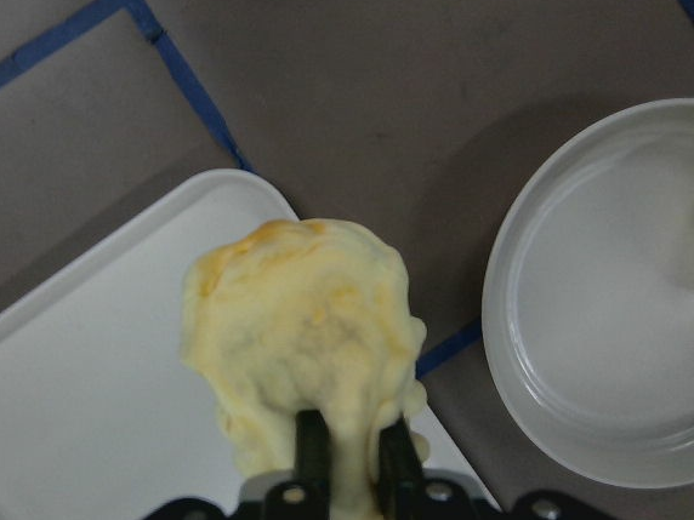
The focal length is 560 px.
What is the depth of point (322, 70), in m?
0.277
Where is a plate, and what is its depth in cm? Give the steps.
Location: (587, 303)
Opposite edges: (587, 127), (587, 476)
Size in the image = 476 − 127 = 349 px
Actual size ≈ 17.6 cm
Depth = focal length × actual size ÷ size in the image = 560 × 17.6 ÷ 349 = 28.2 cm
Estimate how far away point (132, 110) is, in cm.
27.3
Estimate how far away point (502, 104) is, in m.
0.285
